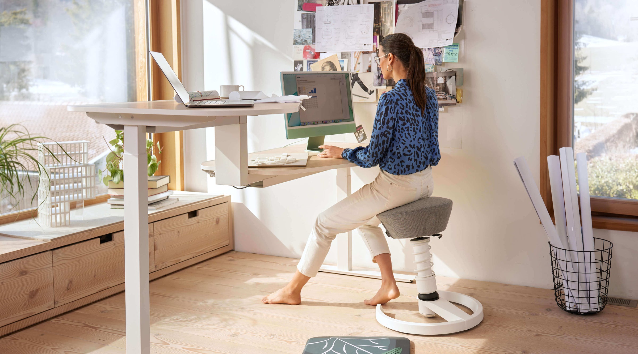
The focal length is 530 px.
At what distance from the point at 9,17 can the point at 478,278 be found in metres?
2.67

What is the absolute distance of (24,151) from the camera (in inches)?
104

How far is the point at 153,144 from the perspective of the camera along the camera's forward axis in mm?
3291

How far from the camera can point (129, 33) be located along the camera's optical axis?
3229mm

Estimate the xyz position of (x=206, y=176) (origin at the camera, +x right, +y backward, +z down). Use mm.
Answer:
(-722, -3422, -3)

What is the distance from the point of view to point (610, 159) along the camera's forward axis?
2551mm

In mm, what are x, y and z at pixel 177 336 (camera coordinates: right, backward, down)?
(-577, -2166, 649)

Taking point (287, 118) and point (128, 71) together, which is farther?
point (128, 71)

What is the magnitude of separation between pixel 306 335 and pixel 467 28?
1682 mm

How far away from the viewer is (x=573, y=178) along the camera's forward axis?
7.83ft

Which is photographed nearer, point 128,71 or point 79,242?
point 79,242

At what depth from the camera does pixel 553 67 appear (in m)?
2.61

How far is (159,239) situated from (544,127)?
204 centimetres

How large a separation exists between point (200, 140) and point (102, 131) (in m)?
0.60

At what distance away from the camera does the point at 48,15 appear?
2.71m

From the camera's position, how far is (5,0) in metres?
2.50

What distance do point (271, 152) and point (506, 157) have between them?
3.86ft

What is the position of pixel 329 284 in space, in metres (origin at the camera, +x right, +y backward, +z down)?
(0.05, -2.78, 0.56)

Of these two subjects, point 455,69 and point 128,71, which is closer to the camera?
point 455,69

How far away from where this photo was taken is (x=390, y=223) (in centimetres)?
216

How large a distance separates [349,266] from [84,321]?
135cm
